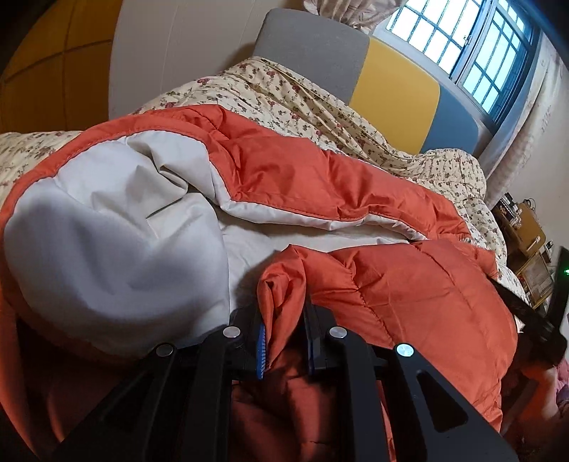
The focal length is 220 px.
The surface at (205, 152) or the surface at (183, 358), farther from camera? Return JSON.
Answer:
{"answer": "surface at (205, 152)"}
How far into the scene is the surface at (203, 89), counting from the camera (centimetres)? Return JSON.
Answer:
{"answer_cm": 37.4}
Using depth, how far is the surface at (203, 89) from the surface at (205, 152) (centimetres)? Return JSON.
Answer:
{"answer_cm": 41.5}
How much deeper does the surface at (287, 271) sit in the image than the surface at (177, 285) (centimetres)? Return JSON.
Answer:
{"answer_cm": 2.9}
